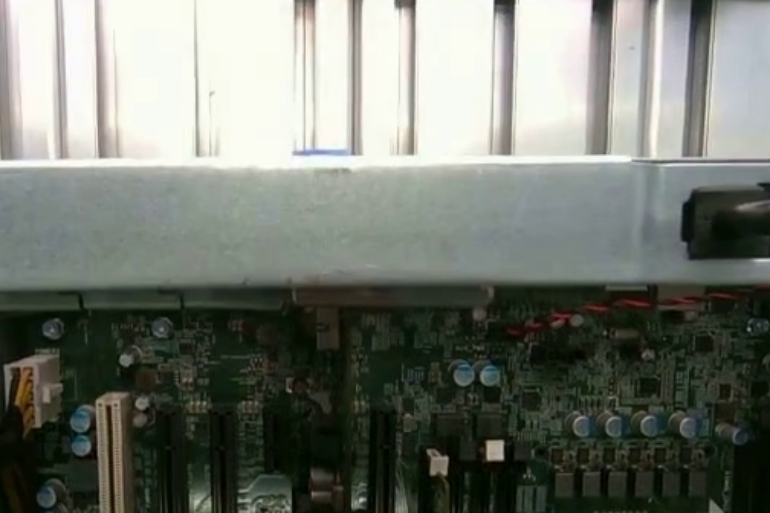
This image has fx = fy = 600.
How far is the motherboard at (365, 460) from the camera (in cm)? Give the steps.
Physical size ≈ 27.0 cm
Edges: (41, 450), (731, 473)
Size in the image = √((731 - 41)² + (473 - 450)²) = 690 px
Distance = focal length · physical size / size in the image = 600 · 27.0 / 690 = 23.5 cm
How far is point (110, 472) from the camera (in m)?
0.222
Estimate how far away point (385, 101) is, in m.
0.239
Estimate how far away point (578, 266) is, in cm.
7.8
